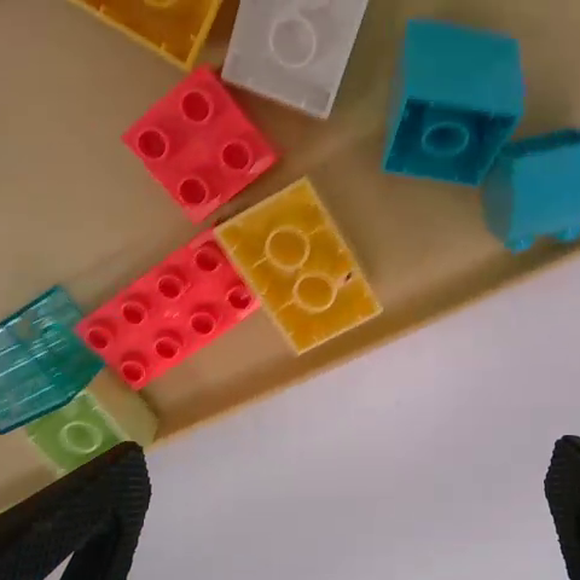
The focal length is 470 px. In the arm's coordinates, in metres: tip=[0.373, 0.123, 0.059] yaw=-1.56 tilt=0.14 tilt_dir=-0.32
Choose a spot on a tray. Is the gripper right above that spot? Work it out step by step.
Tray: pixel (434, 236)
Spot straight below the gripper: (340, 338)
Gap right in the image ≈ 0.034 m
Gap up in the image ≈ 0.030 m
Image right, in the arm's axes = (cos(yaw), sin(yaw)) = (cos(-1.56), sin(-1.56)) = (0.011, -1.000)
Image up, in the arm's axes = (-sin(yaw), cos(yaw)) = (1.000, 0.011)
Move = gap right × image right + gap up × image up = 0.034 × (0.011, -1.000) + 0.030 × (1.000, 0.011) = (0.030, -0.034) m
New position = tip + move = (0.373, 0.123) + (0.030, -0.034) = (0.403, 0.089) m
Distance to move = √(0.030² + (-0.034)²) = 0.045 m
Lined up (within 0.02 m)? 0.045 ≥ 0.02, so no
